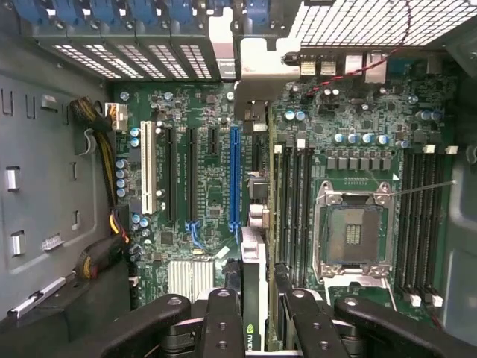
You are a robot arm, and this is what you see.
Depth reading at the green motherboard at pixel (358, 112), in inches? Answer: It's about 10.8 in away.
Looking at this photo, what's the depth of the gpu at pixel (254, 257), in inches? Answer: Around 5.4 in.
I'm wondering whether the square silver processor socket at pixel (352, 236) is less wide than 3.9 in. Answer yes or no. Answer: yes
